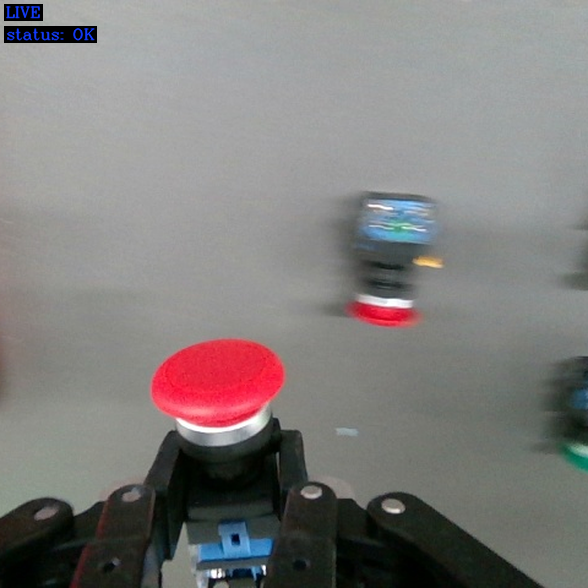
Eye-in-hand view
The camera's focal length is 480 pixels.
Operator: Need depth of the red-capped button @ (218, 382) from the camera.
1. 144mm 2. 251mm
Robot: 1
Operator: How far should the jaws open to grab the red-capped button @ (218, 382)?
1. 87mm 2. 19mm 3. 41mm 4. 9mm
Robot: 3
